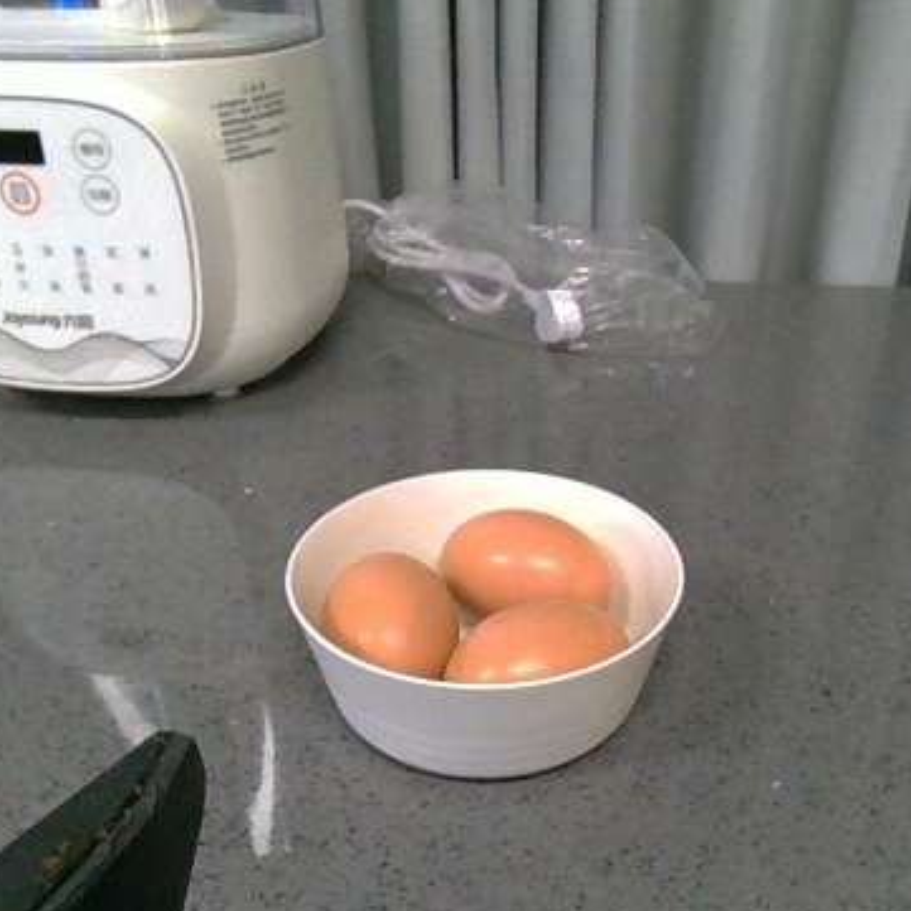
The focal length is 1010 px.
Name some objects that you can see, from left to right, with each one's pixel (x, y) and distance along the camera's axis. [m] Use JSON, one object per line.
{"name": "brown egg", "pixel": [392, 611], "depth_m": 0.292}
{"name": "white bowl", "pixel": [475, 733], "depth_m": 0.270}
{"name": "brown egg", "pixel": [493, 561], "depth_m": 0.323}
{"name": "brown egg", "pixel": [541, 637], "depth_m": 0.277}

